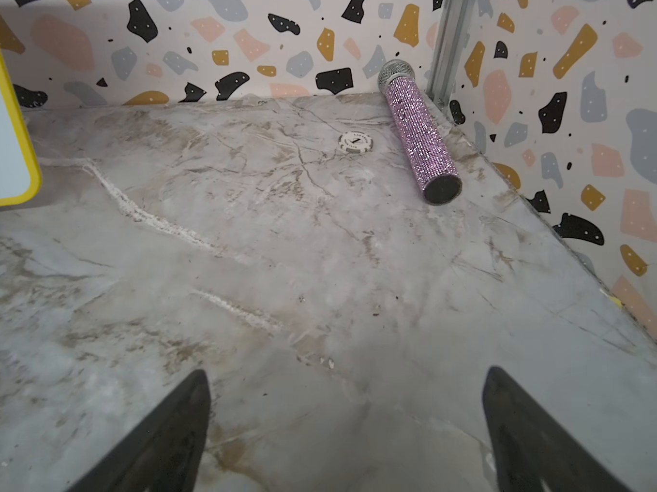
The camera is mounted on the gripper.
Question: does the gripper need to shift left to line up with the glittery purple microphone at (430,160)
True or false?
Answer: false

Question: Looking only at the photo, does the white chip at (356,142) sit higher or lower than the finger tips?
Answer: higher

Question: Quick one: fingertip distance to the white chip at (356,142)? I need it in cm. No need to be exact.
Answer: about 30 cm

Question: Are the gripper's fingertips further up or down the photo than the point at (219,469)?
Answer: up

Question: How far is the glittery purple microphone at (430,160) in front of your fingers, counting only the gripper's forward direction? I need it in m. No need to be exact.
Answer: about 0.22 m

